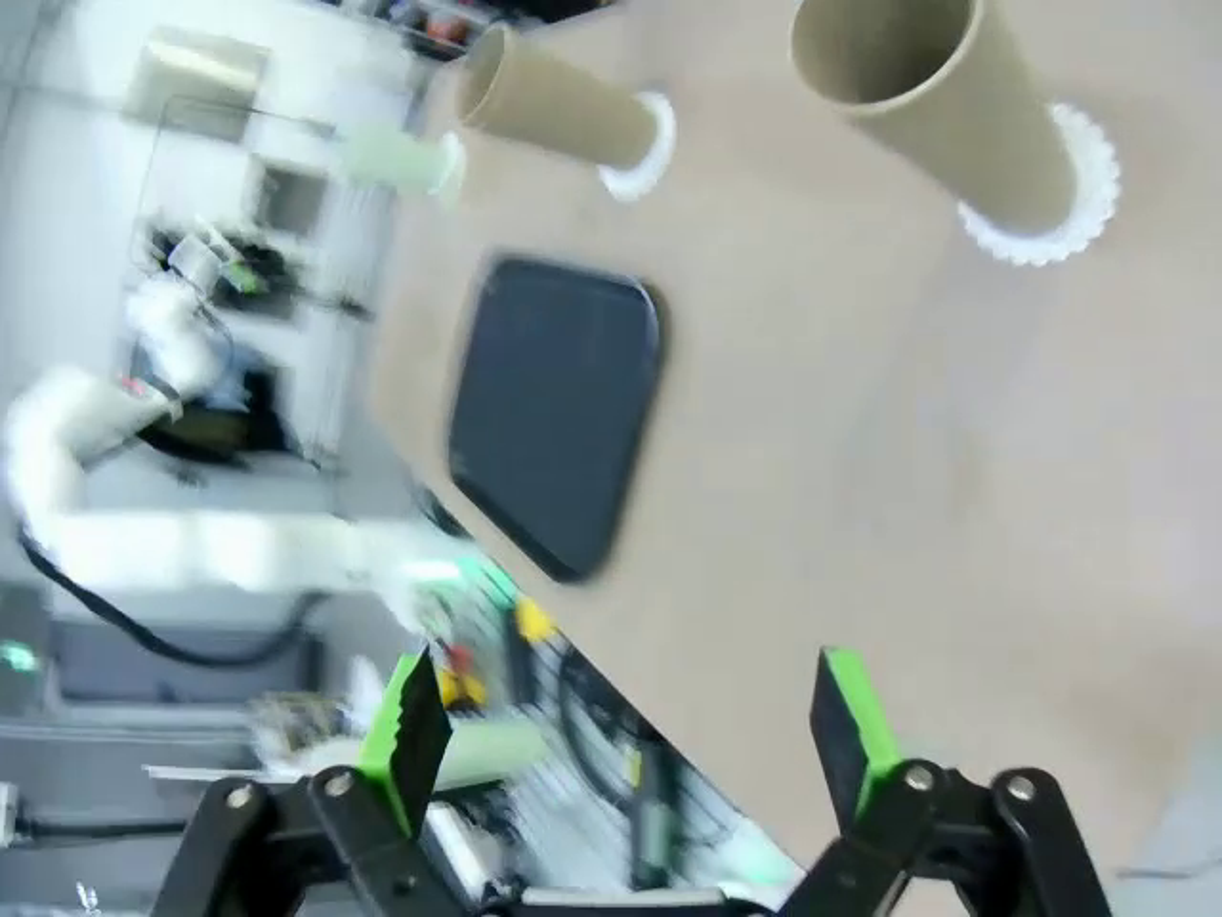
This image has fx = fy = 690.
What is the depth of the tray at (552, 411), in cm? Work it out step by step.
Physical span ≈ 26.4 cm
Edges: (519, 547), (585, 270)
Span in pixels = √((585 - 519)² + (547 - 270)²) = 285 px
Distance from the camera = focal length × physical span / span in pixels = 690 × 26.4 / 285 = 63.9 cm
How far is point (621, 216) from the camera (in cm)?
57.6
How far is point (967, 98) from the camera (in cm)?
19.5
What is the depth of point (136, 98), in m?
2.765
